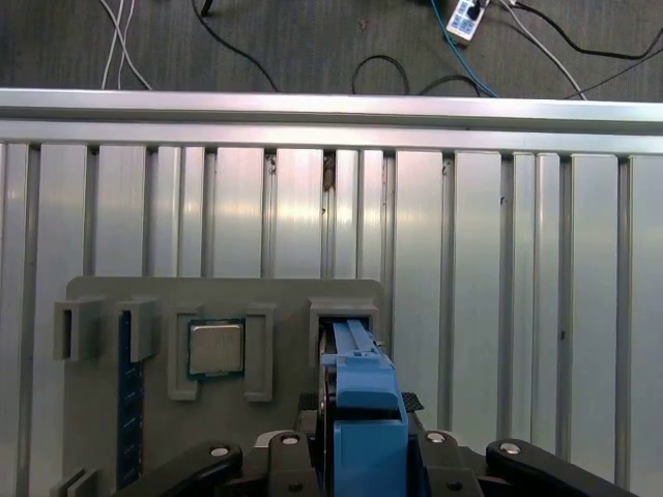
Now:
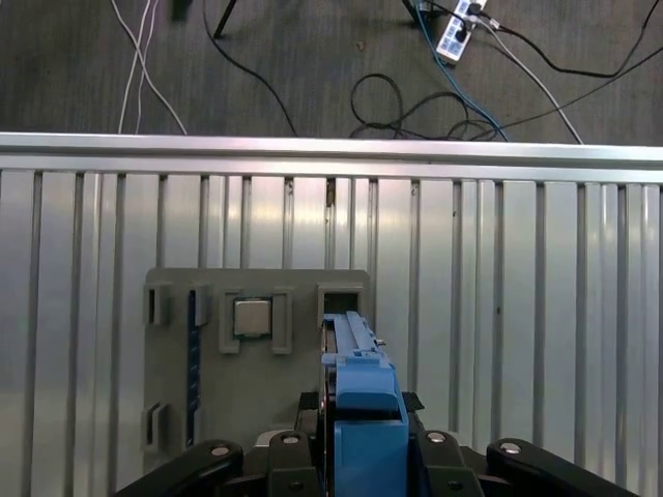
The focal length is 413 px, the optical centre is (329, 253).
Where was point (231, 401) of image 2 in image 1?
hidden
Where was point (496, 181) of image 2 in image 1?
[562, 155]
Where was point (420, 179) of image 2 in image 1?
[455, 152]
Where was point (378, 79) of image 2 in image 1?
[382, 61]
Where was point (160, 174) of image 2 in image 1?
[88, 145]
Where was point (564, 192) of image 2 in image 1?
[656, 169]
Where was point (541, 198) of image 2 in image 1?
[625, 178]
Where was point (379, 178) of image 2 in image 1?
[398, 150]
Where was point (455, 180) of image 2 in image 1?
[504, 153]
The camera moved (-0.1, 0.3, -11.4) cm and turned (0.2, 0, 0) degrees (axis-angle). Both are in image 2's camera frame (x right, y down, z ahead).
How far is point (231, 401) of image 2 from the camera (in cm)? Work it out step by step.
Match in image 1: hidden, so can't triangulate
Estimated depth ≈ 37.5 cm
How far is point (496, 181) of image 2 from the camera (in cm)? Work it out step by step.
Match in image 1: (562, 155)
Lens distortion: small
With the camera's turn undone = (562, 155) rotated by (-0.2, 0, 0) degrees = (562, 157)
Disparity in x = 562 − 496 = 66 px
Pixels from centre = 562 − 329 = 233 px
Depth = (focal length × move right − pixels from centre × move ahead) / disparity = (413 × (-0.1) − 233 × (-11.4)) / 66 = (-41.3 − (-2656.2)) / 66 = 2614.9 / 66 = 39.6 cm
